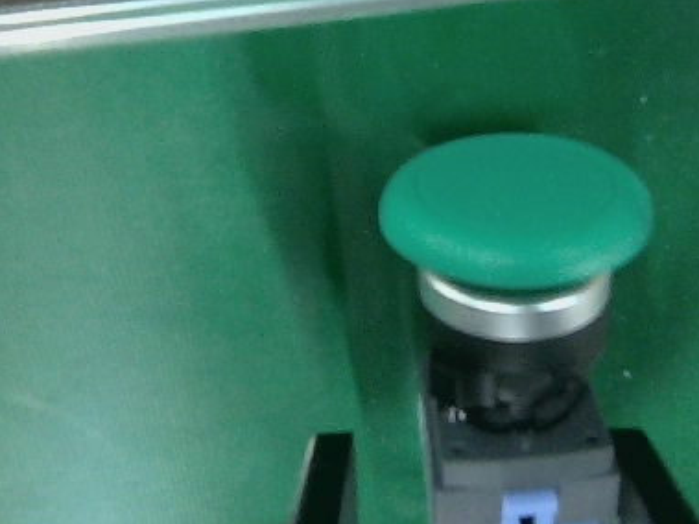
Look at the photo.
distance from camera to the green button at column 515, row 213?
Looking through the camera, the green button at column 515, row 213 is about 12.6 centimeters away.
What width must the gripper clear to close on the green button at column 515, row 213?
Edge to edge, the green button at column 515, row 213 spans 4.1 centimeters.
